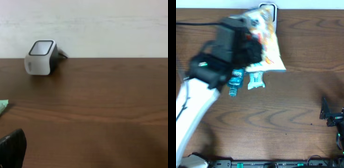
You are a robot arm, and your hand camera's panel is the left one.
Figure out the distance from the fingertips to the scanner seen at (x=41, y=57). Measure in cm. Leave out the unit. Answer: 43.1
